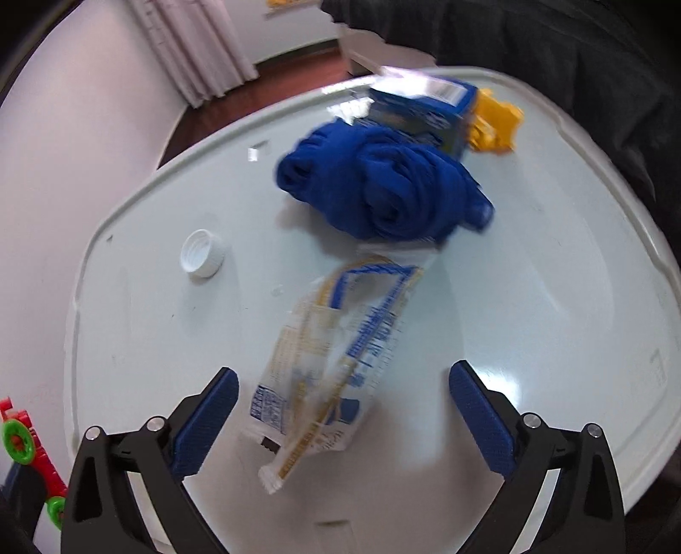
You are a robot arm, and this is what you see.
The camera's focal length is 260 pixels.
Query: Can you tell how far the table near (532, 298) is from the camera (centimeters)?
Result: about 10.7 centimeters
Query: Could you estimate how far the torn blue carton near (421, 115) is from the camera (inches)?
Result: about 4.2 inches
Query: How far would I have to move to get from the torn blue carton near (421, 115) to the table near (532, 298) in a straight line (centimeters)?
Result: about 10.7 centimeters
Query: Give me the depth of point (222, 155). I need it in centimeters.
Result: about 20.6 centimeters
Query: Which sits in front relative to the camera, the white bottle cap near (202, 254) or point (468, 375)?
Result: point (468, 375)
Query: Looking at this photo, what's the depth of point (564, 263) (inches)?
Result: about 4.2 inches
